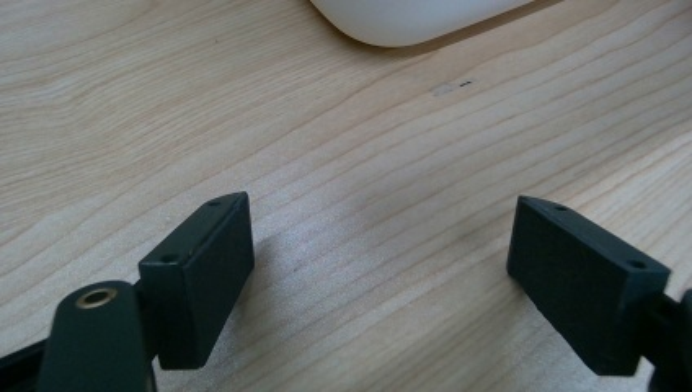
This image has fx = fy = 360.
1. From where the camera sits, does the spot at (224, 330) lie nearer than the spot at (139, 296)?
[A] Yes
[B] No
[B] No
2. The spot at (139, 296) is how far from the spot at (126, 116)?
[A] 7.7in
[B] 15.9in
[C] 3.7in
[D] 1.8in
[C] 3.7in
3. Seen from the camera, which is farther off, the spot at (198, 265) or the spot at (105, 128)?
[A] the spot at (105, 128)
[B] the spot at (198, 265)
[A] the spot at (105, 128)
